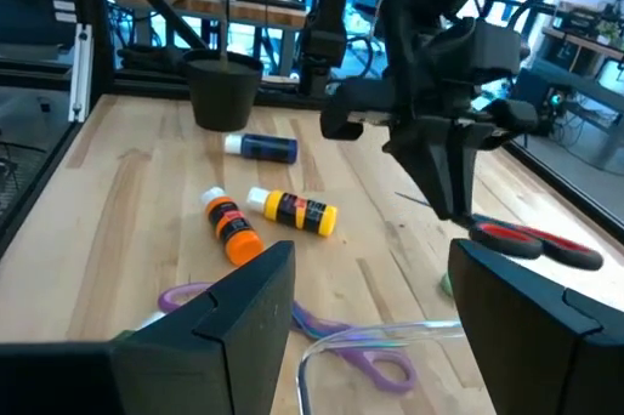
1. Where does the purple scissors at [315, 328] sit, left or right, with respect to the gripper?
In the photo, the purple scissors at [315, 328] is found to the left of the gripper.
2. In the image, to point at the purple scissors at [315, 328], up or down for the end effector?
From the wrist cam's viewpoint, getting the tool on the purple scissors at [315, 328] means going down.
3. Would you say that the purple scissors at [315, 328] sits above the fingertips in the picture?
No.
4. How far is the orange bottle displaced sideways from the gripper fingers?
Centering the tool tip on the orange bottle calls for a sideways translation of 11.7cm to the left.
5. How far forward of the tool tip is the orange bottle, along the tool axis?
The approach-axis offset between the TCP and the orange bottle is 24.4cm.
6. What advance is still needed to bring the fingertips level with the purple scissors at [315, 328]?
Moving straight along its axis, the tool tip reaches the level of the purple scissors at [315, 328] after 17.8cm.
